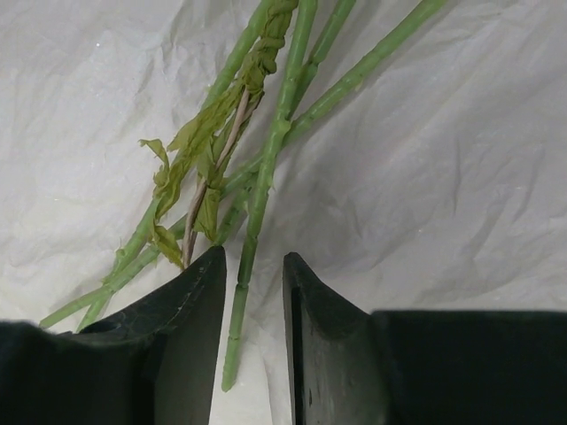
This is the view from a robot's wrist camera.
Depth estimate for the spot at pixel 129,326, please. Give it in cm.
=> That's 7.2 centimeters.
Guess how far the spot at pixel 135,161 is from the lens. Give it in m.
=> Depth: 0.150 meters.
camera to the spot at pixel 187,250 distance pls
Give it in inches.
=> About 5.3 inches from the camera.
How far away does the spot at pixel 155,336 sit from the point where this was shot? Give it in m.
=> It's roughly 0.065 meters from the lens.
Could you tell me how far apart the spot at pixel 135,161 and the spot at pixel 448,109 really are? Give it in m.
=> Approximately 0.118 meters.
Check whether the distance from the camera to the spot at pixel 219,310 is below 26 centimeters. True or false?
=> true
